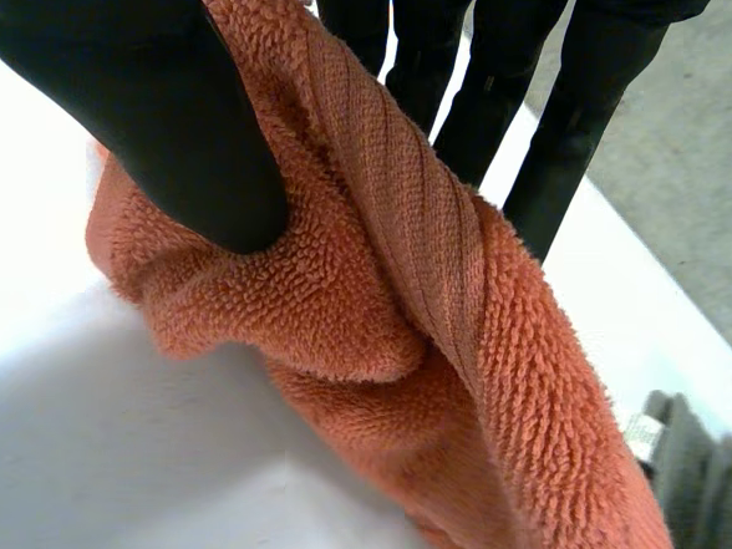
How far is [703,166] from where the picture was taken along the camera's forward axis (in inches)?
20.80

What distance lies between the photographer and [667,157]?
1.792ft

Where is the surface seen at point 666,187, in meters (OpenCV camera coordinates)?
(0.342, -0.099, 0.557)

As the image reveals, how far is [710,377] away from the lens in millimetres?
512

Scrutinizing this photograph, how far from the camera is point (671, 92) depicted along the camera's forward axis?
52.5cm

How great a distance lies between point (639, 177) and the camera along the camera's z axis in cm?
57.0

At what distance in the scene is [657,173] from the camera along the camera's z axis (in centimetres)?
55.7

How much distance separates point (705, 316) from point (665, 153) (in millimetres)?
198

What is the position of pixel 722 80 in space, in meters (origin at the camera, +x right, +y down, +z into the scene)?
(0.364, -0.198, 0.496)

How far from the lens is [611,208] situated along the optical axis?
590 millimetres

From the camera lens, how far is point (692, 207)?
54.7 cm

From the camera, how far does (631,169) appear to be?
1.875 feet

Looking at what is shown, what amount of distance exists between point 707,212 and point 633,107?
14.2 cm

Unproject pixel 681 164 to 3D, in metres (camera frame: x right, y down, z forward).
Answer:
(0.349, -0.121, 0.540)
